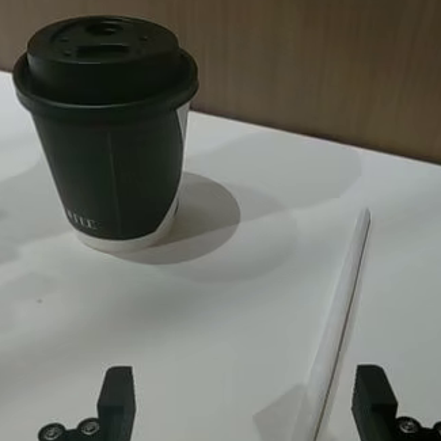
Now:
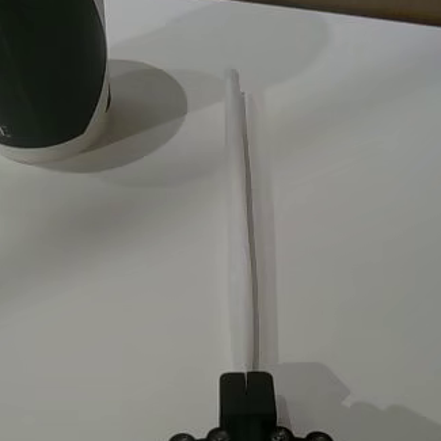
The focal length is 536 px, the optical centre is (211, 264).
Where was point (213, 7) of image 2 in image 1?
[264, 134]
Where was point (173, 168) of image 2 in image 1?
[225, 268]
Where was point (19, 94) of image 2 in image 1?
[111, 197]
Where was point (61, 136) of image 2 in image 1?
[136, 232]
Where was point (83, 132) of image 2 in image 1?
[154, 231]
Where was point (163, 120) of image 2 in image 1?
[219, 226]
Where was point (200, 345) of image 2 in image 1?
[243, 419]
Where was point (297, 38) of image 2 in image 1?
[335, 167]
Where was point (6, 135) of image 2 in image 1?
[92, 227]
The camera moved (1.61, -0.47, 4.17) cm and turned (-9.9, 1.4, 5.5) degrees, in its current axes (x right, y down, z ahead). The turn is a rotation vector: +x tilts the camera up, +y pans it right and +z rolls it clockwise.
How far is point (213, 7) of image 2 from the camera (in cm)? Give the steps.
In image 1: (264, 134)
Lens distortion: small
Corrected for the turn = (264, 134) rotated by (9.9, -1.4, -5.5) degrees = (236, 27)
Disparity in x = 236 - 213 = 23 px
Pixels from centre = 236 - 211 = 25 px
Depth = (focal length * move right - pixels from centre * move ahead) / disparity = (536 * 1.61 - 25 * 4.17) / 23 = (862.96 - 104.25) / 23 = 758.71 / 23 = 33.0 cm
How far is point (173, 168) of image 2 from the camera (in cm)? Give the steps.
In image 1: (225, 268)
Lens distortion: small
Corrected for the turn = (225, 268) rotated by (9.9, -1.4, -5.5) degrees = (208, 174)
Disparity in x = 208 - 173 = 35 px
Pixels from centre = 208 - 211 = -3 px
Depth = (focal length * move right - pixels from centre * move ahead) / disparity = (536 * 1.61 - (-3) * 4.17) / 35 = (862.96 - (-12.51)) / 35 = 875.47 / 35 = 25.0 cm
